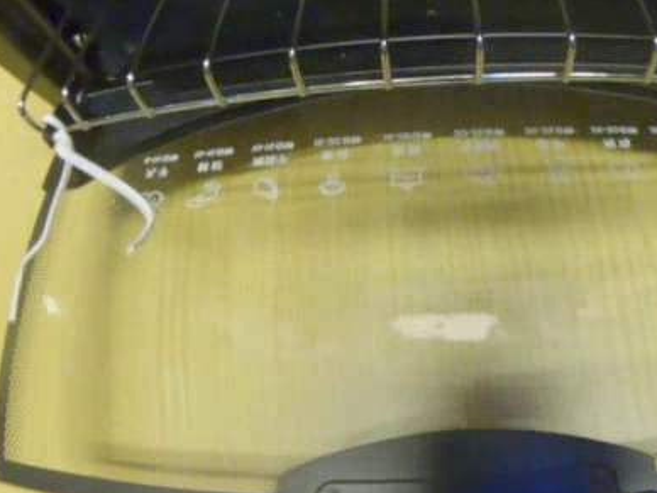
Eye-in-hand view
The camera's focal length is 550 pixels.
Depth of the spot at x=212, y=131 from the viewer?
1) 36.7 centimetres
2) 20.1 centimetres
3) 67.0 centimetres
2
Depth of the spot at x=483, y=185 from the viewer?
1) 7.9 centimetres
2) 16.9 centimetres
2
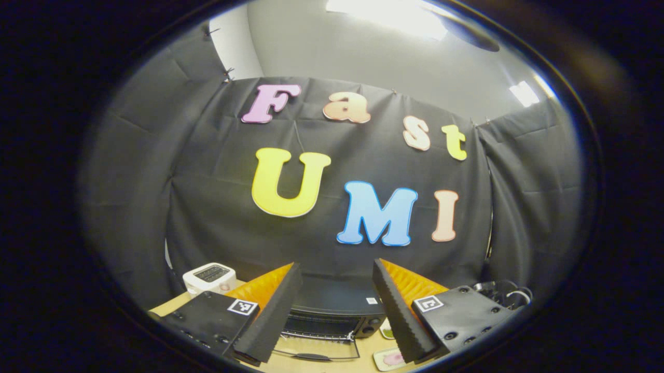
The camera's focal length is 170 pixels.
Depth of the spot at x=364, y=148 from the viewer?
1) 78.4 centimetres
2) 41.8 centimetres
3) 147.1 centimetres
1
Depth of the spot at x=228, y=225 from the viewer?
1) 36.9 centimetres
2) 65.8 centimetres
2
